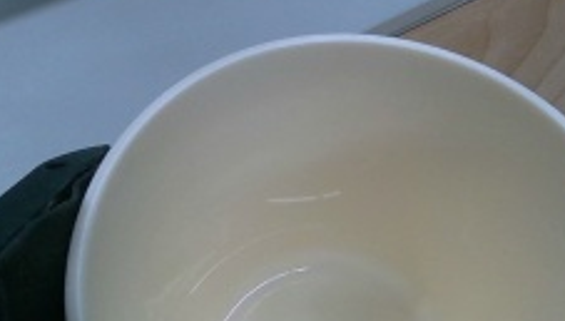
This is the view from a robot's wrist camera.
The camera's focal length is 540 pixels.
If you measured from the camera, would the mug @ (364,265) or the spot at (528,6) be closer? Format: JSON

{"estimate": "mug @ (364,265)"}

Between the spot at (70,289) and the spot at (334,287), which is further from where the shot was taken? Format: JSON

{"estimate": "spot at (334,287)"}

Based on this photo, what's the distance between the spot at (70,289) and the mug @ (364,265)? (Unit: mm) Format: JSON

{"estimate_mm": 71}

Which one is more in the foreground, the spot at (58,279) or the spot at (424,265)? Format: JSON

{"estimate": "spot at (58,279)"}

Depth reading at the spot at (528,123)? (Unit: mm) Format: JSON

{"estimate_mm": 89}

Please give distance of the spot at (424,265) from the spot at (484,220). (Unit: mm) Format: JSON

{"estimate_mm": 22}

